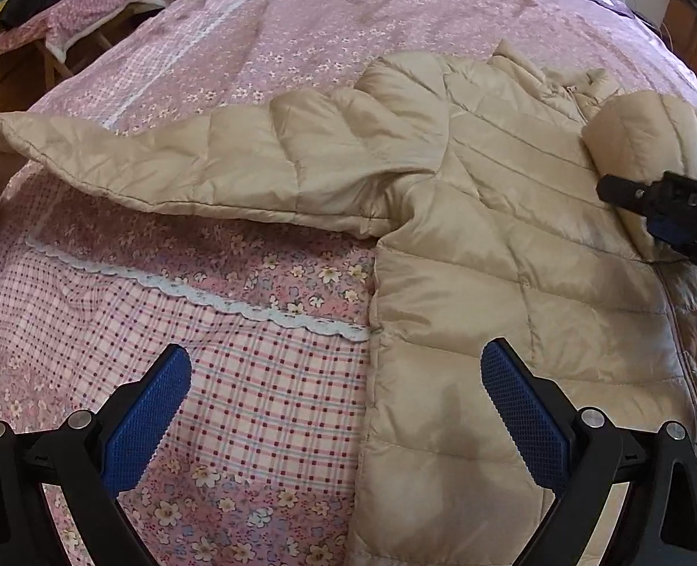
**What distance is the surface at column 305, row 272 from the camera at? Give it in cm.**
Approximately 18.3 centimetres

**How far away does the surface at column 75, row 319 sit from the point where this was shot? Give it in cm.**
Approximately 16.5 centimetres

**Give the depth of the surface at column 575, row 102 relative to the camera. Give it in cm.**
Approximately 27.5 centimetres

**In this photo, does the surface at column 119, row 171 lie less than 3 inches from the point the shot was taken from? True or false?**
False

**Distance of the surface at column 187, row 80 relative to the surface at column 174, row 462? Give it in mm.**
Approximately 351 millimetres

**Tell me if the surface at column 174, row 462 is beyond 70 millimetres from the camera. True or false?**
True

